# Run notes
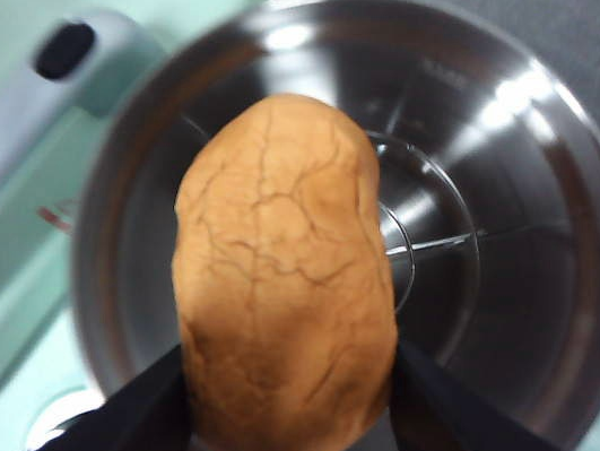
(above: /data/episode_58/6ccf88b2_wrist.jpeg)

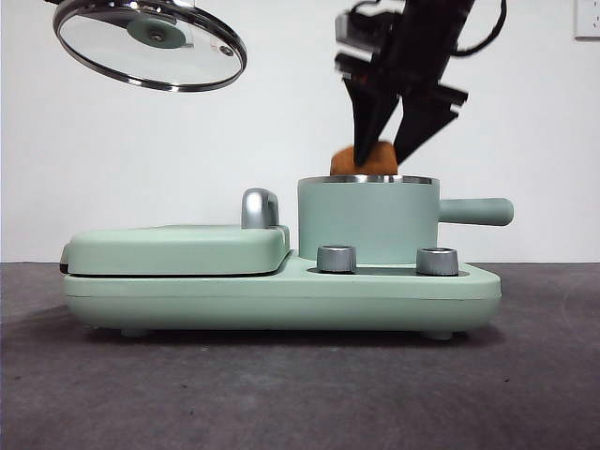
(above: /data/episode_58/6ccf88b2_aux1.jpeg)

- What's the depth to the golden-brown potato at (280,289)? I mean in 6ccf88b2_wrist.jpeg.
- The golden-brown potato at (280,289) sits about 9.9 cm away.
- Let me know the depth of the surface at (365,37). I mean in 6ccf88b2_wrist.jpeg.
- Its depth is about 15.8 cm.
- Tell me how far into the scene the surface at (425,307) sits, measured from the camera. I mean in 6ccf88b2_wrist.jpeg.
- I'd say 19.5 cm.
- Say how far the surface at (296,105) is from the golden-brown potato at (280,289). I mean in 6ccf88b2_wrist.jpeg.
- Estimated: 4.4 cm.
